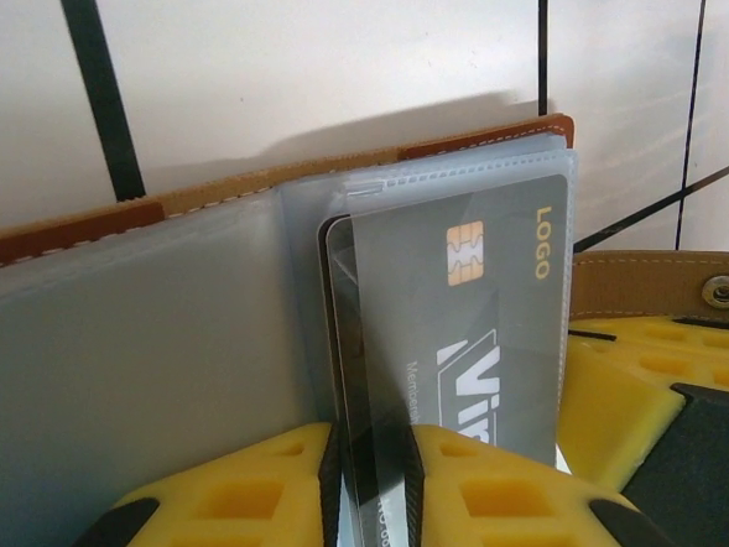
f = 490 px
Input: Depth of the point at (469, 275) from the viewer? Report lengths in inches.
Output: 3.6 in
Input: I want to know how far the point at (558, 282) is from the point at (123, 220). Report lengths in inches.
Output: 3.3 in
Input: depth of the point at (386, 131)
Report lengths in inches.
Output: 3.6 in
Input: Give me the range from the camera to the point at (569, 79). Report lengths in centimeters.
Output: 12.6 cm
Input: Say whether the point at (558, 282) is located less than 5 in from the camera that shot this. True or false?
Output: true
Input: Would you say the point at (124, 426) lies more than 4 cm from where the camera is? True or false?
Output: true
